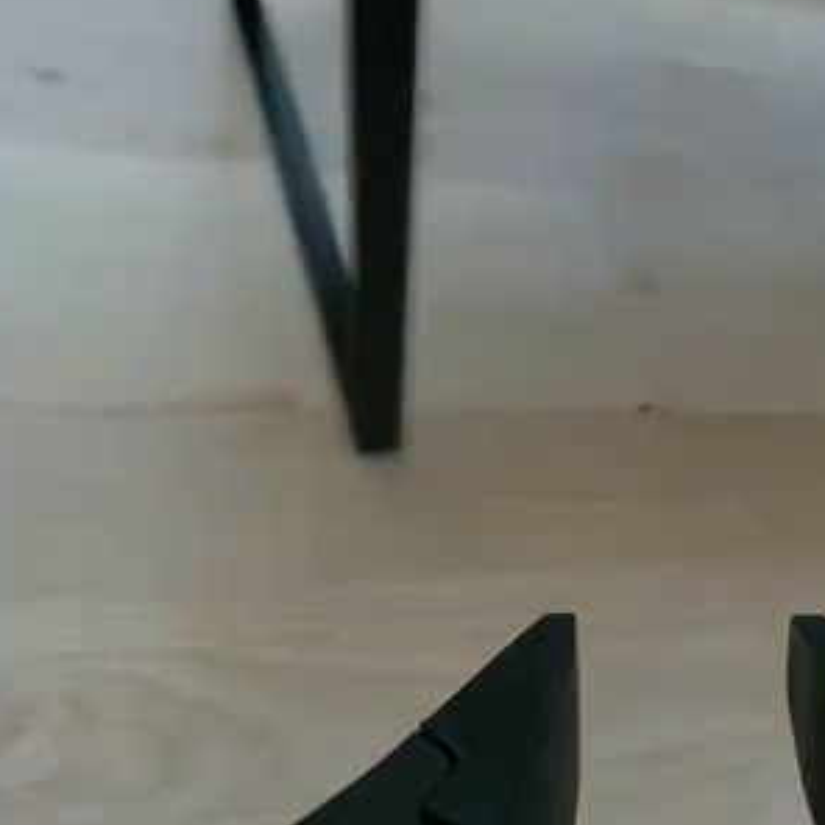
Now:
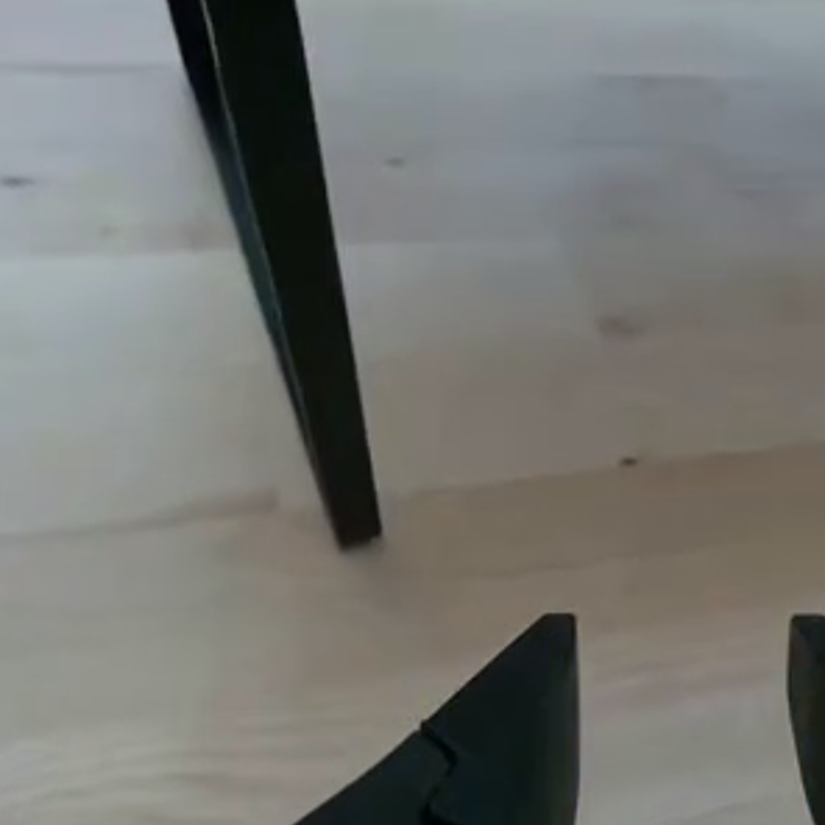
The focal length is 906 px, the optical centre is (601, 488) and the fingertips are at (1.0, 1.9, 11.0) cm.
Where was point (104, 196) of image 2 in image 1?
[136, 99]
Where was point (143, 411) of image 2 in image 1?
[164, 303]
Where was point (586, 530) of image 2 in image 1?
[598, 466]
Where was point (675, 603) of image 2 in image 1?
[679, 545]
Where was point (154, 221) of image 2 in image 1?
[184, 130]
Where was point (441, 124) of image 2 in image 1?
[477, 80]
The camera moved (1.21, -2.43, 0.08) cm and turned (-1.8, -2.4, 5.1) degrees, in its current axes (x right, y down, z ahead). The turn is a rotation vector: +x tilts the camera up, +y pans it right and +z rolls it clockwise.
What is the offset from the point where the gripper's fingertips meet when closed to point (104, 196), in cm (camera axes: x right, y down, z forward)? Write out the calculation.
Match in image 1: (136, 99)
Lens distortion: small
Corrected for the turn = (136, 99) rotated by (1.8, 2.4, -5.1) degrees = (144, 115)
Disparity in y = 115 - 196 = -81 px
Pixels from centre = 115 - 488 = -373 px
Depth = (focal length * move down - pixels from centre * move ahead) / disparity = (906 * (-2.43) - (-373) * 0.08) / (-81) = (-2201.58 - (-29.84)) / (-81) = -2171.74 / (-81) = 26.8 cm
Right of the camera: about -14.9 cm
Down from the camera: about -8.7 cm
From the fingertips = (right, down, depth) - fingertips = (-14.9, -8.7, 26.8) - (1.0, 1.9, 11.0) = (-15.9, -10.6, 15.8) cm
Between the fingers? no
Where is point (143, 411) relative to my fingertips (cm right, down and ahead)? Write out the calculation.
Match in image 1: (164, 303)
Lens distortion: small
Corrected for the turn = (164, 303) rotated by (1.8, 2.4, -5.1) degrees = (192, 315)
Disparity in y = 315 - 411 = -96 px
Pixels from centre = 315 - 488 = -173 px
Depth = (focal length * move down - pixels from centre * move ahead) / disparity = (906 * (-2.43) - (-173) * 0.08) / (-96) = (-2201.58 - (-13.84)) / (-96) = -2187.74 / (-96) = 22.8 cm
Right of the camera = (x - centre x) * depth / focal length = (143 - 601) * 22.8 / 906 = -11.5 cm
Down from the camera = (y - centre y) * depth / focal length = (411 - 488) * 22.8 / 906 = -1.9 cm
From the fingertips = (right, down, depth) - fingertips = (-11.5, -1.9, 22.8) - (1.0, 1.9, 11.0) = (-12.5, -3.8, 11.8) cm
Between the fingers? no
